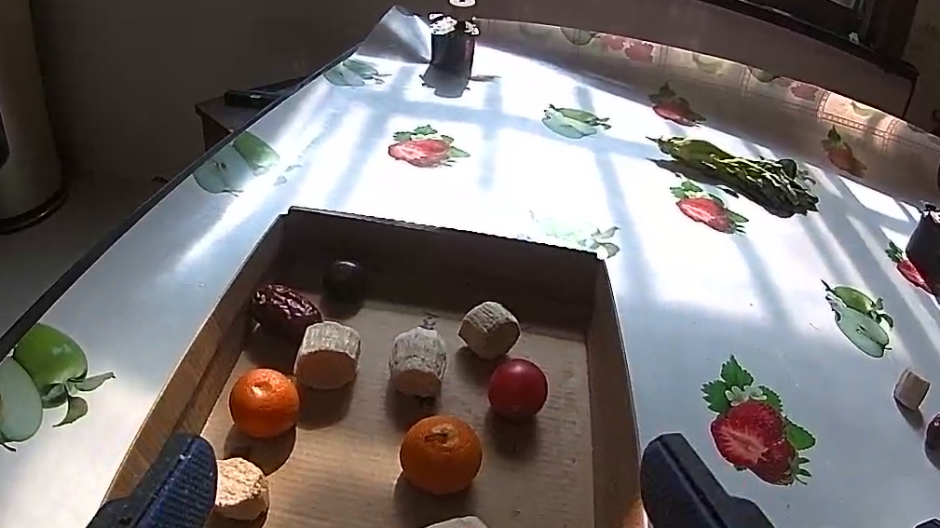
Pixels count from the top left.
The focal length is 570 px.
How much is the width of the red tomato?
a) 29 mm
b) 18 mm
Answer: a)
